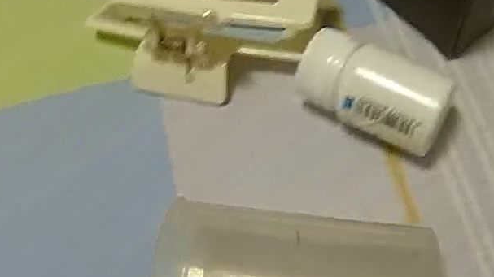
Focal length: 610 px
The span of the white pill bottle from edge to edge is 26 mm.
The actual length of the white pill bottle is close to 48 mm.
